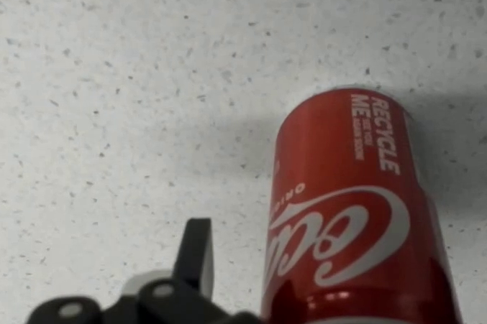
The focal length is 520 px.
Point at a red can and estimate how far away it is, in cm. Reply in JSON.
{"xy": [360, 292], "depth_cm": 13.0}
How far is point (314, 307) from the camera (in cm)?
13.2
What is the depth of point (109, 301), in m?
0.31
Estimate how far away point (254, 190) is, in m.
0.24
